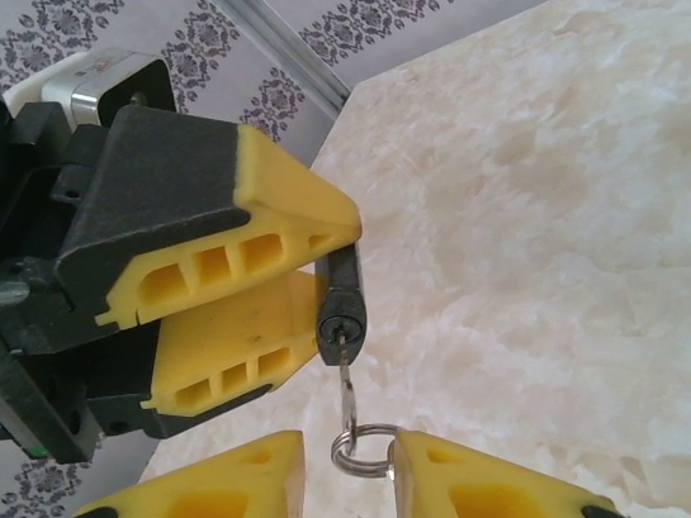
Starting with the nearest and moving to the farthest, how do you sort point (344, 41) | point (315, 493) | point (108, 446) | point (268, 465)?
point (268, 465) → point (315, 493) → point (108, 446) → point (344, 41)

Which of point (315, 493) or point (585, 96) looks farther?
point (585, 96)

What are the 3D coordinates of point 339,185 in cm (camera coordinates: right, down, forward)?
(-0.8, -9.0, 61.8)

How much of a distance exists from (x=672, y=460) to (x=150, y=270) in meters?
0.243

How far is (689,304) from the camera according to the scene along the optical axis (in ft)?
0.841

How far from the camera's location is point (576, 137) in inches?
14.92

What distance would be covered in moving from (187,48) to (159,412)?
0.664 meters

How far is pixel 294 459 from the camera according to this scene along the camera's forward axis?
7.8cm

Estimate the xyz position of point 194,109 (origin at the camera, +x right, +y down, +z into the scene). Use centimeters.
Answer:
(-20.9, -20.8, 69.4)

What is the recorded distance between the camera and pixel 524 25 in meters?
0.516

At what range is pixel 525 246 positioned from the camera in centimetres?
35.6

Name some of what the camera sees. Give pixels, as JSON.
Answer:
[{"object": "thin key", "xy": [346, 386]}]

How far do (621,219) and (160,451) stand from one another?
0.535 m

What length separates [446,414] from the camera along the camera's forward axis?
0.326 meters

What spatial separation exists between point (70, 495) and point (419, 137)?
592 mm

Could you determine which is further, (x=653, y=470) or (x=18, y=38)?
(x=18, y=38)

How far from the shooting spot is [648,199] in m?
0.306

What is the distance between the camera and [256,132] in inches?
5.05
